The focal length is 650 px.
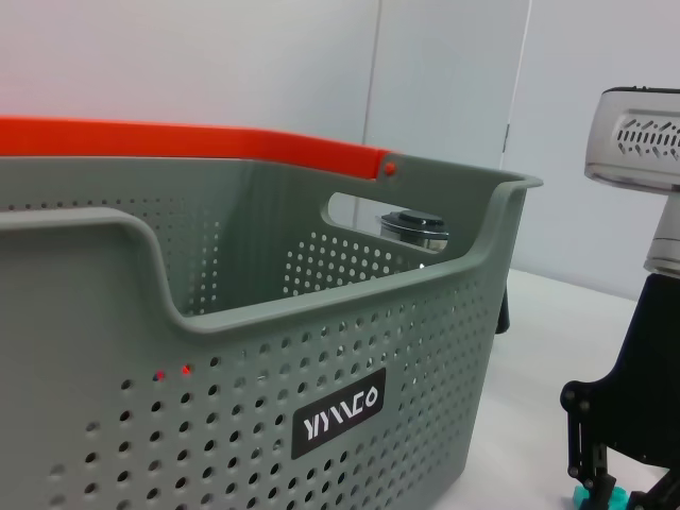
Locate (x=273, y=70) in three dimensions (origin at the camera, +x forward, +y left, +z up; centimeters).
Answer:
(54.3, 5.0, 15.8)

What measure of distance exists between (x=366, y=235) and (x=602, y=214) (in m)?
0.531

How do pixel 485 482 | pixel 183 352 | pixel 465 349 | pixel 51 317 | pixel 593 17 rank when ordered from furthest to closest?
pixel 593 17 > pixel 485 482 > pixel 465 349 > pixel 183 352 > pixel 51 317

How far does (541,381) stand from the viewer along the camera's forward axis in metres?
0.576

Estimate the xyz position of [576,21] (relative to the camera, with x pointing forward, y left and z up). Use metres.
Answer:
(0.867, -0.322, 0.316)

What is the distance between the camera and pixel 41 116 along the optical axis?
1.320ft

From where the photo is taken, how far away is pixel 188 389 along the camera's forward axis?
205 mm

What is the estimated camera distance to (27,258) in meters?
0.156

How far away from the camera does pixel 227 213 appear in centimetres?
51.1

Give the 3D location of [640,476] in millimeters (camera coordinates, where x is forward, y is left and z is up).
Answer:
(442, -208, -147)

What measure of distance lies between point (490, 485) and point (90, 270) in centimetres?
32.5

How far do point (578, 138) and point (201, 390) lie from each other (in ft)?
2.638

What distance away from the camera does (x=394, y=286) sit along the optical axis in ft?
0.857

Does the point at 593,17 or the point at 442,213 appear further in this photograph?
the point at 593,17

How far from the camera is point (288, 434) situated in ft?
0.802

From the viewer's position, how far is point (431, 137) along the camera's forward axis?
0.768m

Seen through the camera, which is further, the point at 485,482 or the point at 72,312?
the point at 485,482

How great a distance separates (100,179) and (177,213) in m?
0.066

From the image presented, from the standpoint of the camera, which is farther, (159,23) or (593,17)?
(593,17)

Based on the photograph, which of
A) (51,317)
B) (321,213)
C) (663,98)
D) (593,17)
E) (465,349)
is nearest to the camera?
(51,317)

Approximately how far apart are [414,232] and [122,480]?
1.406 feet

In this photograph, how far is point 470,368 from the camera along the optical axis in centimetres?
36.3

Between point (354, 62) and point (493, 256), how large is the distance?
34.2 cm
